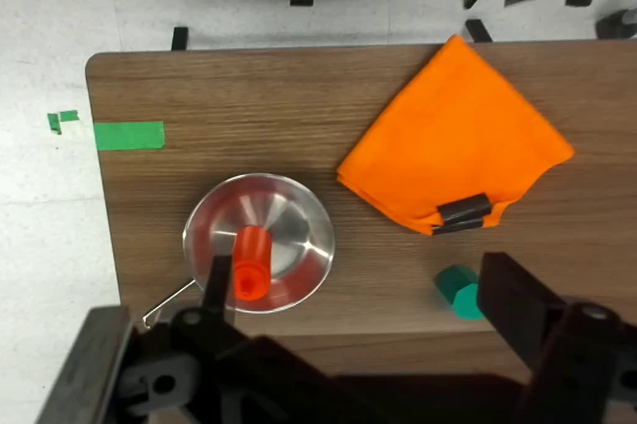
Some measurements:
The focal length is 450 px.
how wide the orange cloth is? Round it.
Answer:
approx. 6 in
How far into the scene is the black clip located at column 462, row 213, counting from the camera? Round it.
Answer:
approx. 16 in
